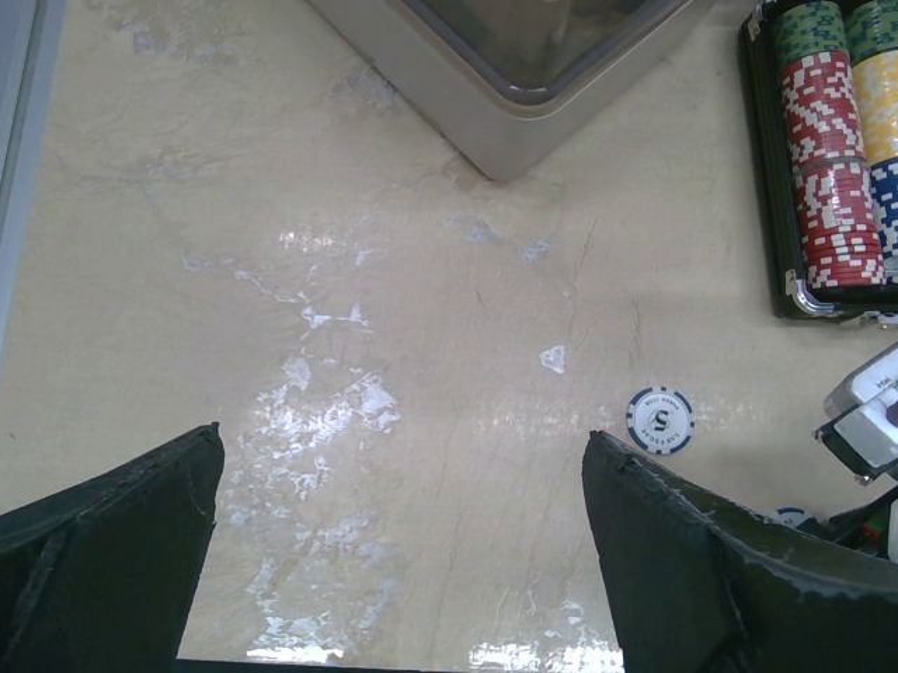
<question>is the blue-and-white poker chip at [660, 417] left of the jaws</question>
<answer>Nope</answer>
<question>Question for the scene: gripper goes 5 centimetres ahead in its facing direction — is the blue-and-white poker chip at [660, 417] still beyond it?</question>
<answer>Yep</answer>
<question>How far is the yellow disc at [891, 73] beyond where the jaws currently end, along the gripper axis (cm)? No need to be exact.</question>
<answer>27</answer>
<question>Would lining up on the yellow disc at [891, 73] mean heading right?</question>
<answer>Yep</answer>
